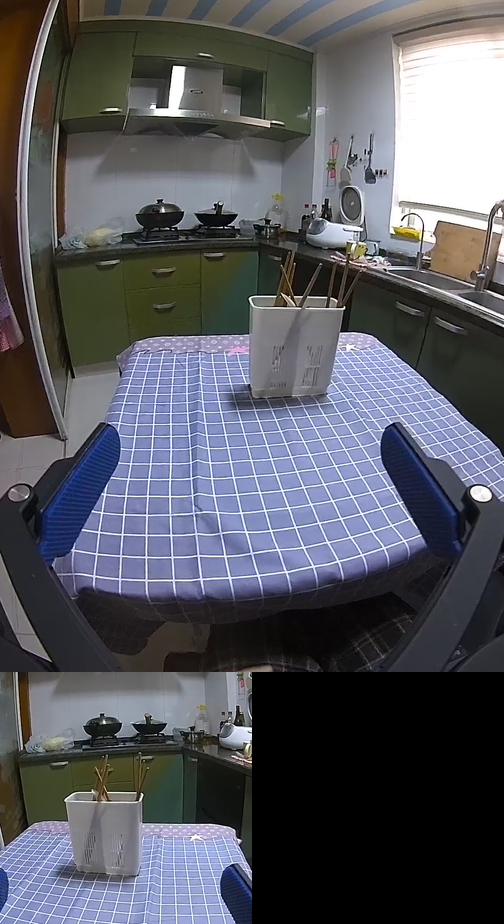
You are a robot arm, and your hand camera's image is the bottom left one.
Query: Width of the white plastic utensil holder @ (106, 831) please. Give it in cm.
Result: Maybe 14.0 centimetres.
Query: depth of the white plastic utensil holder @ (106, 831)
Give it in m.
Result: Roughly 0.491 metres.
